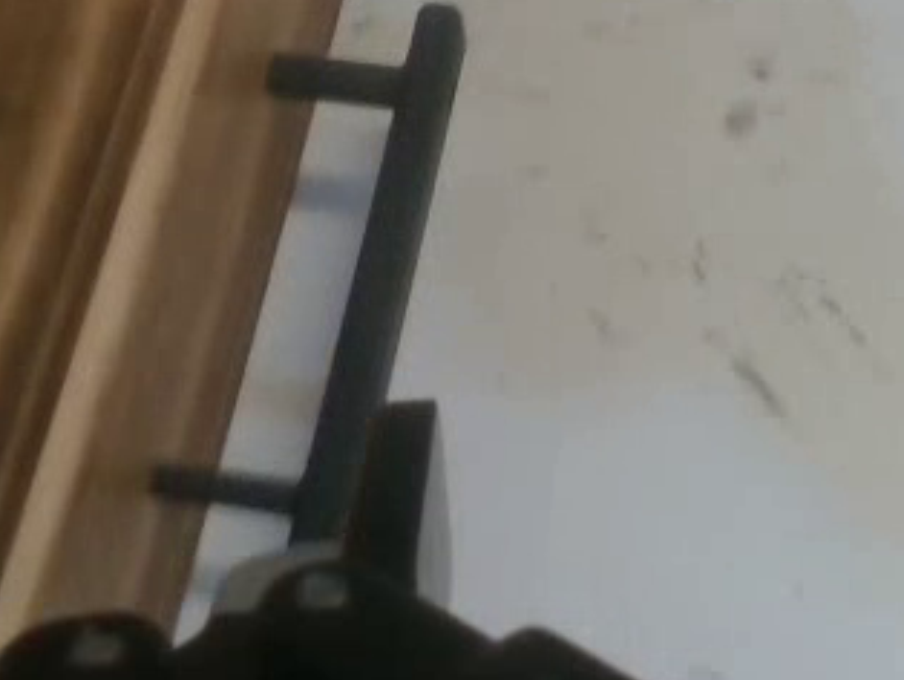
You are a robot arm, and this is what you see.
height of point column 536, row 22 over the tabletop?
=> ~0.0 centimetres.
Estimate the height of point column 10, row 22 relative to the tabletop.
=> ~13.4 centimetres.
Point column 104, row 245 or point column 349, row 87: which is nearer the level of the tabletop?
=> Point column 349, row 87.
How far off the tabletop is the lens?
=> ~50.7 centimetres.
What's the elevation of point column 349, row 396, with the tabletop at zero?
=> ~5.2 centimetres.
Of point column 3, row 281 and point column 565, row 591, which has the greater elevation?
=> Point column 3, row 281.
